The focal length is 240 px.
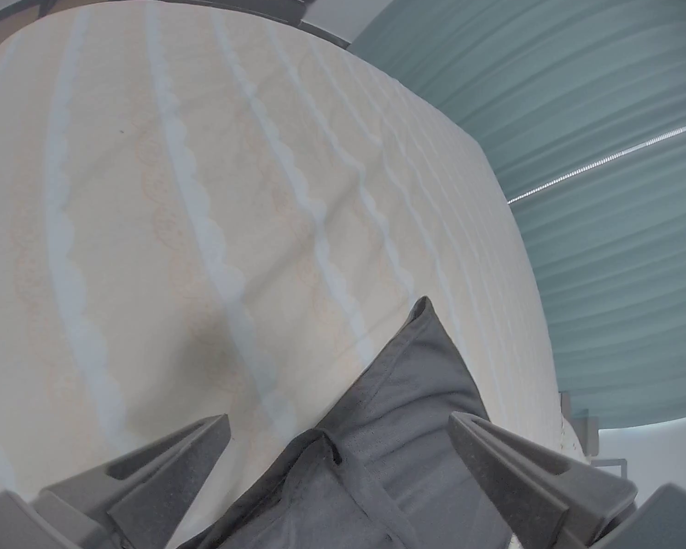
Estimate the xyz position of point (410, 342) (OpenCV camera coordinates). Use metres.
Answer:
(0.059, 0.058, 0.198)

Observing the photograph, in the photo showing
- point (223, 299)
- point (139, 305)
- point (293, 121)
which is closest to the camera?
point (139, 305)

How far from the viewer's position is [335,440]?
0.120 metres

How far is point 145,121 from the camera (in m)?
0.115

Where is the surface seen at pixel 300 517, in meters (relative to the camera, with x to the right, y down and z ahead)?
(-0.023, 0.134, 0.091)

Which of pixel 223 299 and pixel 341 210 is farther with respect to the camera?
pixel 341 210

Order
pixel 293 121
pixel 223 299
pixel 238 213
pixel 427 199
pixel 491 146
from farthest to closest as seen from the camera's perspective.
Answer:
pixel 491 146 → pixel 427 199 → pixel 293 121 → pixel 238 213 → pixel 223 299

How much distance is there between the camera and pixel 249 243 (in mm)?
139

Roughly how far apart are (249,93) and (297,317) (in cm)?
20.2

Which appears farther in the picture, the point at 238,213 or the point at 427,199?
the point at 427,199

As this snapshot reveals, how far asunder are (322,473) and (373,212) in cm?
21.6

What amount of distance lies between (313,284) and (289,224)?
0.045 meters

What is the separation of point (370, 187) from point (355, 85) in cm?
23.4

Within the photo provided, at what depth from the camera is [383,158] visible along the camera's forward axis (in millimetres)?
286

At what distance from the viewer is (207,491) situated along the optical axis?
7.8cm

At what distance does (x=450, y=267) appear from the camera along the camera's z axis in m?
0.303

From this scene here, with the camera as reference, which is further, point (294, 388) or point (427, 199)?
point (427, 199)

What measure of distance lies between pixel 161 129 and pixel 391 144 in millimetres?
284

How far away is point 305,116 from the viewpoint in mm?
221

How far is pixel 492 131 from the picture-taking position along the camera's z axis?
3.810ft

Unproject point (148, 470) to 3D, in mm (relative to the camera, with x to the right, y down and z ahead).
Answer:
(-52, 50, 39)

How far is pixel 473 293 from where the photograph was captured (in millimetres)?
339

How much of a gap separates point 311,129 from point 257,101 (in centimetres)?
5.8
